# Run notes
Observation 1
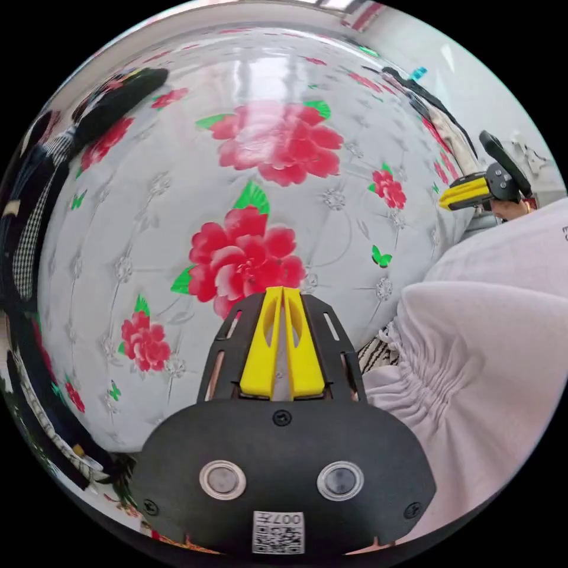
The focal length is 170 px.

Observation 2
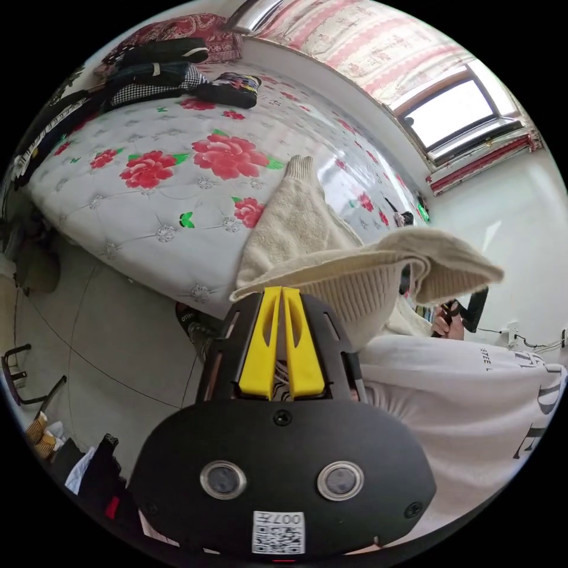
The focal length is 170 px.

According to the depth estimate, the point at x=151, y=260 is 22 cm from the camera.
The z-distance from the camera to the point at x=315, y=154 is 52 cm.
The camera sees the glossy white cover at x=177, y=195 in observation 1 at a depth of 16 cm.
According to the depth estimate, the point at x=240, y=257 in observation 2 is 29 cm from the camera.
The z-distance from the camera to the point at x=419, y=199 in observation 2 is 151 cm.
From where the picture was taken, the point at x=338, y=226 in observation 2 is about 44 cm away.
